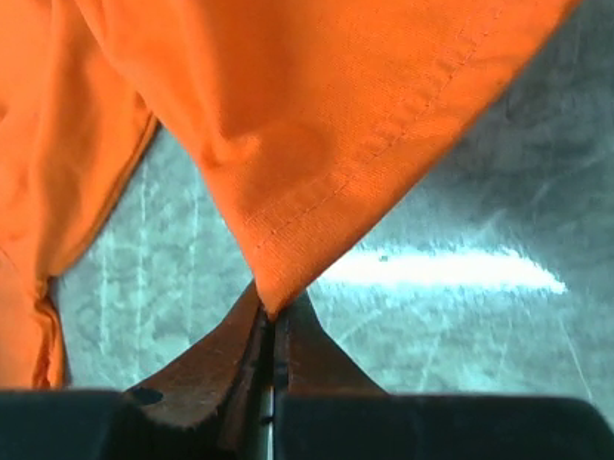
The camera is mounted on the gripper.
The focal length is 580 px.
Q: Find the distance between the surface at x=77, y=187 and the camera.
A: Approx. 27.7 cm
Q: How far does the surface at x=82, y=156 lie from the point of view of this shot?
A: Approx. 27.0 cm
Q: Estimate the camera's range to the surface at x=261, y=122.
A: Approx. 16.1 cm
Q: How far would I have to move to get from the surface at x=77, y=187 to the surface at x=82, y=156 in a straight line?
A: Approx. 1.6 cm
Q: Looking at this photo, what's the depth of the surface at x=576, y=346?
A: Approx. 17.1 cm
